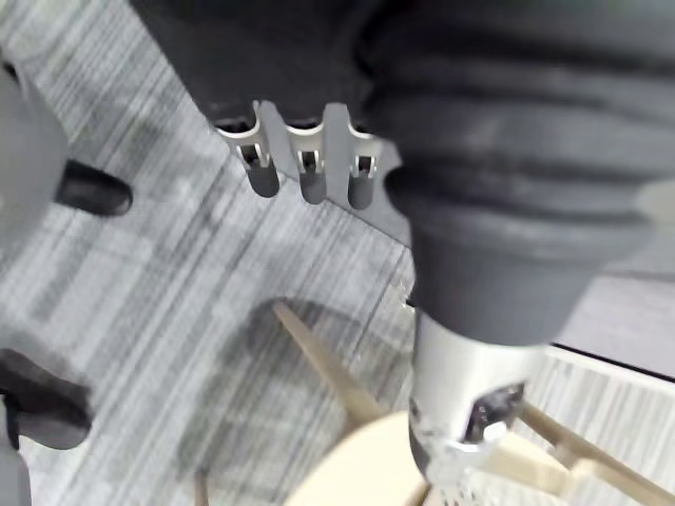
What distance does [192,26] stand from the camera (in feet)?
0.197

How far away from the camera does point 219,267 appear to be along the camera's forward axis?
0.599 meters

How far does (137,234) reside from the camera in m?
0.545

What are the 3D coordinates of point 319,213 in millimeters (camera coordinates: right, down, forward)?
(-54, -102, 658)

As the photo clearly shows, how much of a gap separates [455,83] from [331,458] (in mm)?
252

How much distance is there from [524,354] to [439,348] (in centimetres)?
2.0

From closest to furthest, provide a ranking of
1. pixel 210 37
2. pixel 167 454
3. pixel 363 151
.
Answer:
1. pixel 210 37
2. pixel 363 151
3. pixel 167 454

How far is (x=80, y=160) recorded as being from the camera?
500 mm

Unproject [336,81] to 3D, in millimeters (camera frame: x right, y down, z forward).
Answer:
(-2, -38, 68)

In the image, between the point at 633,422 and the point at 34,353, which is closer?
the point at 34,353

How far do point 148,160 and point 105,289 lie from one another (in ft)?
0.744

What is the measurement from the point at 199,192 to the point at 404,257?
1.486 ft

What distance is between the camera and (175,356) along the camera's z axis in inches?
23.15

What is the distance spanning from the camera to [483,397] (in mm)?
88

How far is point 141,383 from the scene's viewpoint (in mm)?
572

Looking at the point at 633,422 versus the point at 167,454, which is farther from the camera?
the point at 633,422

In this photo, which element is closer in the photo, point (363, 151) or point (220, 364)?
point (363, 151)

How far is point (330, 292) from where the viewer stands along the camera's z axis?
2.252 ft

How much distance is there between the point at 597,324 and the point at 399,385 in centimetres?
48.6

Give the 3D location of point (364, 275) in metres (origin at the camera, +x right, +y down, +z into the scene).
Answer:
(0.043, 0.029, 0.715)

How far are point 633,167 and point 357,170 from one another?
0.120m

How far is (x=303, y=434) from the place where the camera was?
0.697m

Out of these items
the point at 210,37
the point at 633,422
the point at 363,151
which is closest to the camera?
the point at 210,37
